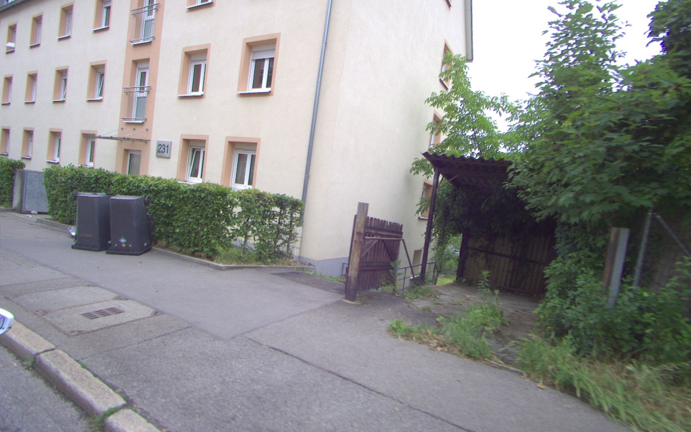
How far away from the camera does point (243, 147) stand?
1007 centimetres

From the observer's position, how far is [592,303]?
3.58 m

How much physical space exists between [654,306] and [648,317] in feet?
0.44

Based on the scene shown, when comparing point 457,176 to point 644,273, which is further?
point 457,176

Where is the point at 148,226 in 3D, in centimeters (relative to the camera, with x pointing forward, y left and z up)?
(694, 389, -3)

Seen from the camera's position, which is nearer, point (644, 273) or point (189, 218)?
point (644, 273)

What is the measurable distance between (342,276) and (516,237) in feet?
16.8

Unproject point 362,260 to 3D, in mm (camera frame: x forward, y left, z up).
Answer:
(5298, -232, -503)

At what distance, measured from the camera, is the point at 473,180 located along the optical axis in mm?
8443

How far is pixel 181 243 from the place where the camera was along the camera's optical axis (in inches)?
265

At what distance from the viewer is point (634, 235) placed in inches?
154

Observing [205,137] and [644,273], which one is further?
[205,137]

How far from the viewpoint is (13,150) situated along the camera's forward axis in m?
18.2

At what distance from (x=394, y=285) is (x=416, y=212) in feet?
20.3

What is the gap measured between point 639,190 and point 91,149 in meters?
17.8

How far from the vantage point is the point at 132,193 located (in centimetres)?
751

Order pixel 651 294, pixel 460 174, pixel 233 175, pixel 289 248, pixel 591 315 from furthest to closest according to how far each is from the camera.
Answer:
pixel 233 175
pixel 289 248
pixel 460 174
pixel 591 315
pixel 651 294

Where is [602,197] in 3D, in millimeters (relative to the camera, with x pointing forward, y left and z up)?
(3480, -2501, 270)

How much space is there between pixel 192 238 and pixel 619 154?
21.0ft

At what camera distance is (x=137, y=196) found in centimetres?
732

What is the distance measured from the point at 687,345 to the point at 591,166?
1.66 meters

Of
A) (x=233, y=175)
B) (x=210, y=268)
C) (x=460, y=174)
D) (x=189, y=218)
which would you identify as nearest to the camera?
(x=210, y=268)

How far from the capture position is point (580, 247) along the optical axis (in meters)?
4.85
